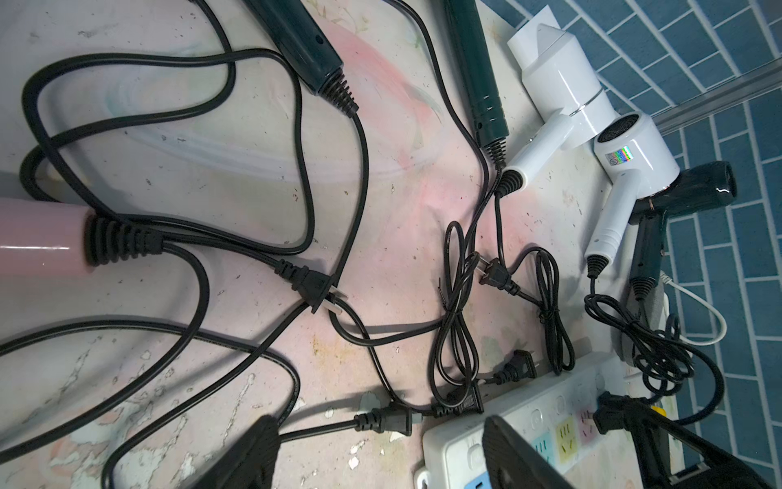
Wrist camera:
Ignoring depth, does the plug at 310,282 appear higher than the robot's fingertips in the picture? Yes.
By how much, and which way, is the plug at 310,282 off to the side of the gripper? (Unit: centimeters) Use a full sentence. The off-center distance of the plug at 310,282 from the gripper centerline is 4.8 cm to the left.
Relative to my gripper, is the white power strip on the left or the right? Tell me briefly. The white power strip lies to the gripper's right.
